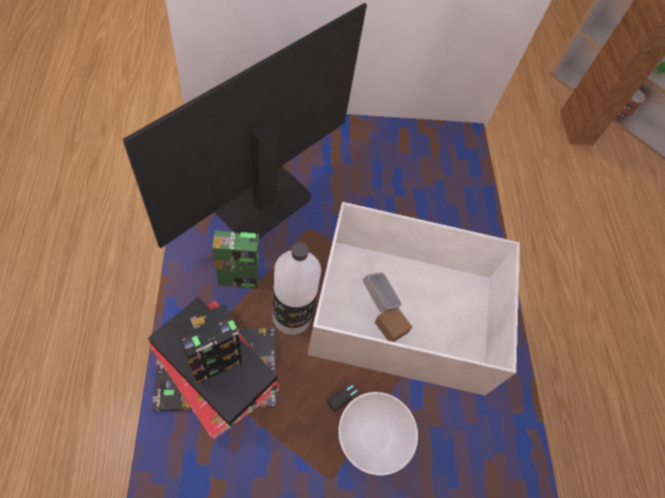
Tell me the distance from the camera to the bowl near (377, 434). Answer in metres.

Around 1.13 m.

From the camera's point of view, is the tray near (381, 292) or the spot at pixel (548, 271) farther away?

The spot at pixel (548, 271).

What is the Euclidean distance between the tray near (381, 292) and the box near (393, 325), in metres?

Around 0.08 m.

